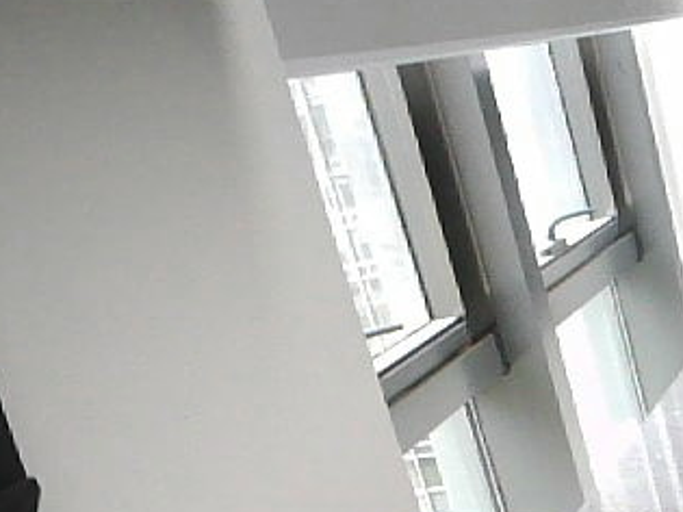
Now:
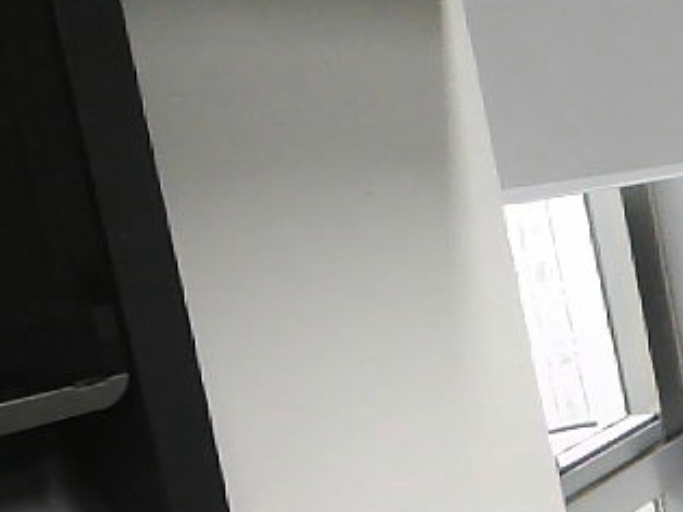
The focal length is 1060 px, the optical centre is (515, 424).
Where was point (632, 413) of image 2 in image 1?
[436, 316]
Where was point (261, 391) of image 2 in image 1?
[25, 281]
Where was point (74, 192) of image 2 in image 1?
out of view
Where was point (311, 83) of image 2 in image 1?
out of view
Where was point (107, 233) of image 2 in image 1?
out of view
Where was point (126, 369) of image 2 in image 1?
out of view
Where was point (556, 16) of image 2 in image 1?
out of view
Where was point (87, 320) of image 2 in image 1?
out of view
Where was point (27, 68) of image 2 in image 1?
out of view
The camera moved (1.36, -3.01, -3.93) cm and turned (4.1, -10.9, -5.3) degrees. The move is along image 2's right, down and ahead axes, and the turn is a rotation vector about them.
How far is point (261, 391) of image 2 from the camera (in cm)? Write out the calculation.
Same point in image 1: (25, 281)
Lens distortion: small
With the camera's turn undone = (25, 281) rotated by (-4.1, 10.9, 5.3) degrees = (266, 332)
Disparity in y = 332 - 391 = -59 px
Pixels from centre = 332 - 424 = -92 px
Depth = (focal length × move down - pixels from centre × move ahead) / disparity = (1060 × (-3.01) - (-92) × (-3.93)) / (-59) = (-3190.6 - 361.56) / (-59) = -3552.16 / (-59) = 60.2 cm
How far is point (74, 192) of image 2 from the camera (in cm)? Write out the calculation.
Same point in image 1: out of view, so can't triangulate
Depth ≈ 44.6 cm
